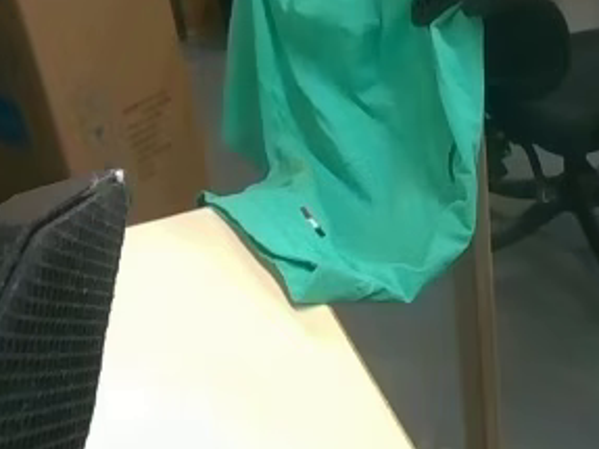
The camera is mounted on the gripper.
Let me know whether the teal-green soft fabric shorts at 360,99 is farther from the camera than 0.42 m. Yes.
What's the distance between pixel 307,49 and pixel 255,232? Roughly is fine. It comes to 0.12 m.
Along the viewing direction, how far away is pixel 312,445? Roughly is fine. Roughly 0.37 m from the viewpoint.
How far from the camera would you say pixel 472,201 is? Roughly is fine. Maybe 0.49 m.
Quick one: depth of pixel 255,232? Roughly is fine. Around 0.50 m.
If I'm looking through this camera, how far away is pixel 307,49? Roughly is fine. That's 0.51 m.
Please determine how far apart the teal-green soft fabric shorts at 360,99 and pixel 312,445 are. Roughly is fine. Somewhere around 0.24 m.
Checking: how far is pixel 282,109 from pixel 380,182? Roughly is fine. Straight line: 0.08 m.
